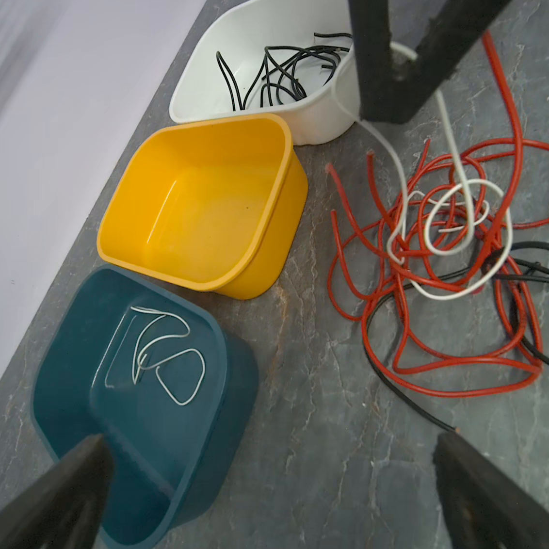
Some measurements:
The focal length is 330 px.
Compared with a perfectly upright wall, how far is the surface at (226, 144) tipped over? 6°
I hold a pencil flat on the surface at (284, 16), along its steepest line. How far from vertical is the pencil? 3°
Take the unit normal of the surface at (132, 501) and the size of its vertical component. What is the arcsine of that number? 7°
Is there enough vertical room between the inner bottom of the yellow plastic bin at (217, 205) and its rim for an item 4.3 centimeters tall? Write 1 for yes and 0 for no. 1
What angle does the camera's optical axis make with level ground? 52°
